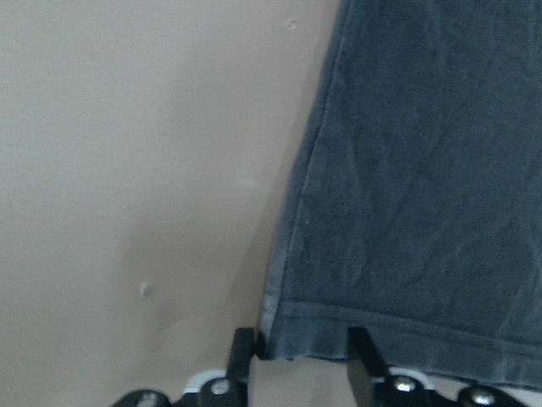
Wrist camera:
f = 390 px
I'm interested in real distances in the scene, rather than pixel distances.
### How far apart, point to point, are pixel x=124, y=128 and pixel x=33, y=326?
Close to 3.4 in.

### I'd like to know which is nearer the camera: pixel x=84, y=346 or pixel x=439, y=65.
That would be pixel x=84, y=346.

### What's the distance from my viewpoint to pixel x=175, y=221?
6.8 in, roughly.

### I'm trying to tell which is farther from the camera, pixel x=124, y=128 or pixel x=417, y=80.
pixel x=417, y=80

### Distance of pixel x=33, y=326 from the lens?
About 6.0 in.

